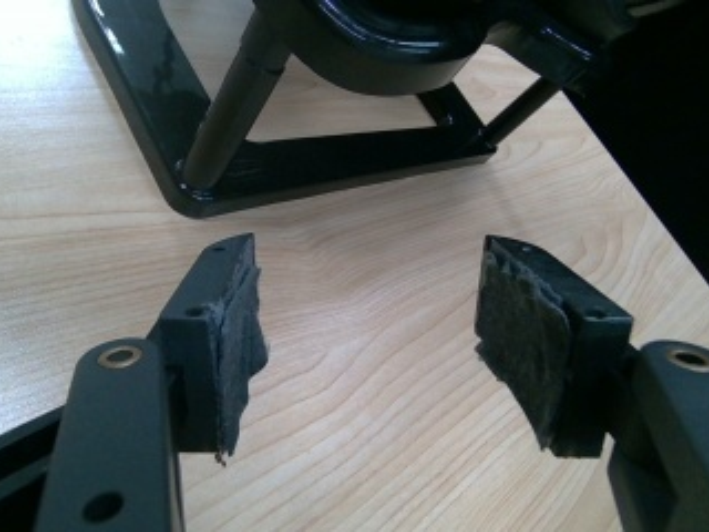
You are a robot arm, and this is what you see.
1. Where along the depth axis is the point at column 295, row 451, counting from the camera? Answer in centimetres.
17.6
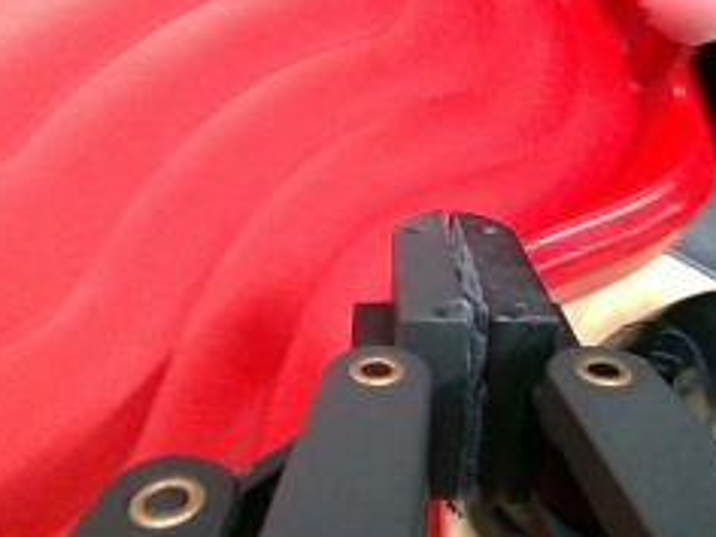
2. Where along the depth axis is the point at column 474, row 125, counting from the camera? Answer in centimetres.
16.8
